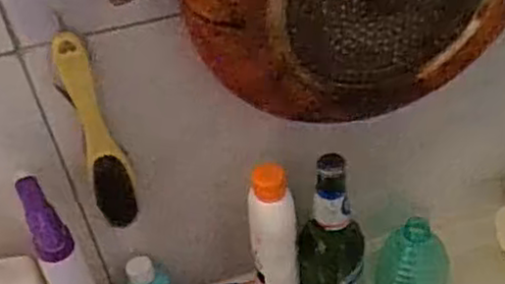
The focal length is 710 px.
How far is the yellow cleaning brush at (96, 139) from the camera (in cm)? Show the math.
Edge pixels: (60, 31), (128, 226)
Real size parallel to the image plane ≈ 17.1 cm
Apparent size = √((128 - 60)² + (226 - 31)²) = 207 px
Distance = focal length · real size / apparent size = 710 · 17.1 / 207 = 58.7 cm
